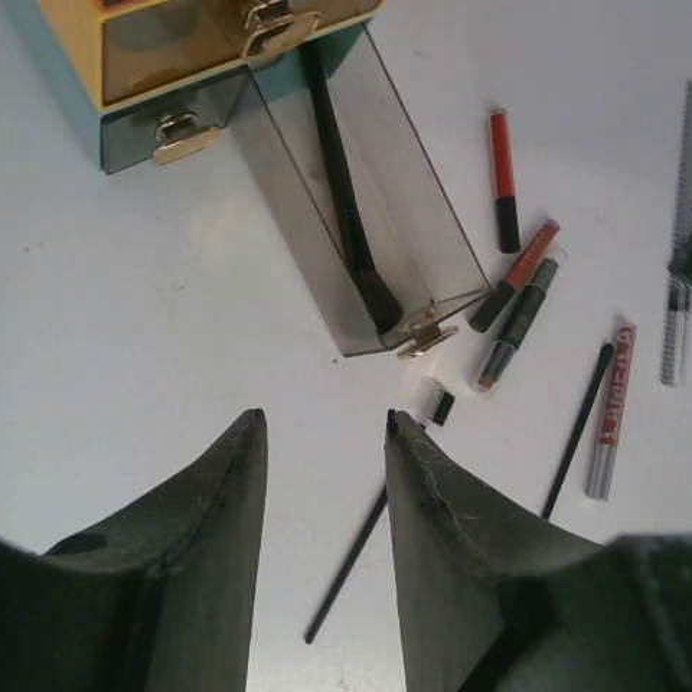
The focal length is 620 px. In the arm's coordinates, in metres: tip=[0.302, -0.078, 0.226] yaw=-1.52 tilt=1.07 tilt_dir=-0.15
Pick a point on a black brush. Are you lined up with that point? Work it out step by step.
Black brush: at (385, 310)
Spot straight below the gripper: (196, 436)
Gap right in the image ≈ 0.112 m
Gap up in the image ≈ 0.077 m
Image right, in the arm's axes = (cos(yaw), sin(yaw)) = (cos(-1.52), sin(-1.52)) = (0.051, -0.999)
Image up, in the arm's axes = (-sin(yaw), cos(yaw)) = (0.999, 0.051)
Move = gap right · image right + gap up · image up = 0.112 · (0.051, -0.999) + 0.077 · (0.999, 0.051) = (0.083, -0.108) m
Target = tip + move = (0.302, -0.078) + (0.083, -0.108) = (0.385, -0.186) m
Distance to move = √(0.083² + (-0.108)²) = 0.136 m
Lined up (within 0.02 m)? 0.136 ≥ 0.02, so no
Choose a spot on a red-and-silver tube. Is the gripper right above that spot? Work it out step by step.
Red-and-silver tube: at (623, 345)
Spot straight below the gripper: (196, 436)
Gap right in the image ≈ 0.307 m
Gap up in the image ≈ 0.066 m
Image right, in the arm's axes = (cos(yaw), sin(yaw)) = (cos(-1.52), sin(-1.52)) = (0.051, -0.999)
Image up, in the arm's axes = (-sin(yaw), cos(yaw)) = (0.999, 0.051)
Move = gap right · image right + gap up · image up = 0.307 · (0.051, -0.999) + 0.066 · (0.999, 0.051) = (0.082, -0.303) m
Target = tip + move = (0.302, -0.078) + (0.082, -0.303) = (0.384, -0.381) m
Distance to move = √(0.082² + (-0.303)²) = 0.314 m
Lined up (within 0.02 m)? 0.314 ≥ 0.02, so no
